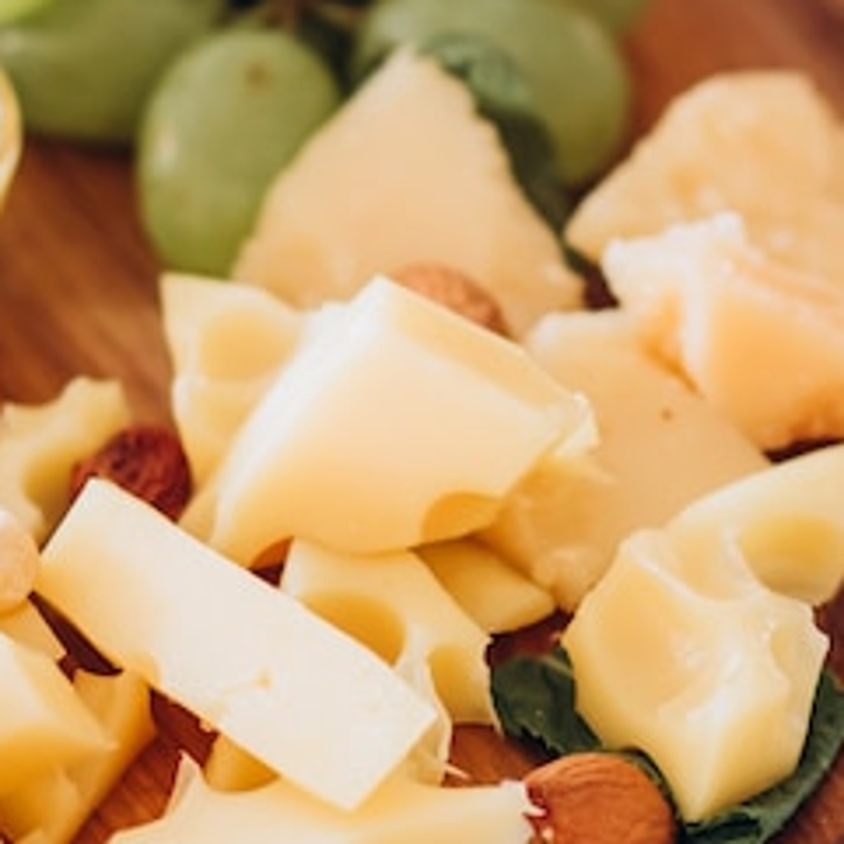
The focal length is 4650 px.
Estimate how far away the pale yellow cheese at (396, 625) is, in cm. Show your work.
Endpoints: (286, 556), (493, 716)
Physical size ≈ 3.1 cm
Size in the image = √((493 - 286)² + (716 - 556)²) = 262 px
Distance = focal length · physical size / size in the image = 4650 · 3.1 / 262 = 55.0 cm
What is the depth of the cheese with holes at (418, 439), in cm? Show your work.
Endpoints: (421, 295), (246, 563)
Physical size ≈ 3.8 cm
Size in the image = √((421 - 246)² + (563 - 295)²) = 320 px
Distance = focal length · physical size / size in the image = 4650 · 3.8 / 320 = 55.2 cm
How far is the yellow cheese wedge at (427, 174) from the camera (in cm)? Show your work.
Endpoints: (231, 275), (577, 275)
Physical size ≈ 4.5 cm
Size in the image = 577 - 231 = 346 px
Distance = focal length · physical size / size in the image = 4650 · 4.5 / 346 = 60.5 cm
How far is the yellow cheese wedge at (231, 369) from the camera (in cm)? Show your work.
Endpoints: (177, 274), (198, 489)
Physical size ≈ 2.7 cm
Size in the image = √((198 - 177)² + (489 - 274)²) = 216 px
Distance = focal length · physical size / size in the image = 4650 · 2.7 / 216 = 58.1 cm
